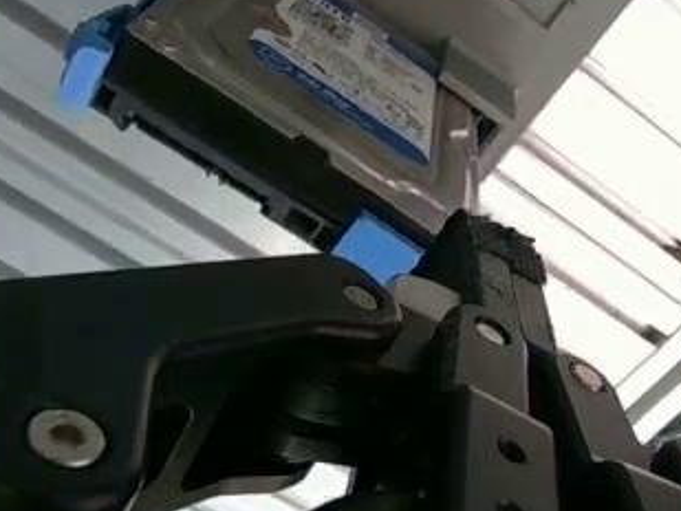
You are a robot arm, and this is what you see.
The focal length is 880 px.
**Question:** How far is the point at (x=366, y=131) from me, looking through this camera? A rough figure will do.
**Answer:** It's roughly 24 centimeters from the lens.

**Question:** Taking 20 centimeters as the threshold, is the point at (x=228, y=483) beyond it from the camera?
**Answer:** no

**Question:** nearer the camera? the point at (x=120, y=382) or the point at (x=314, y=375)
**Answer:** The point at (x=120, y=382) is closer.

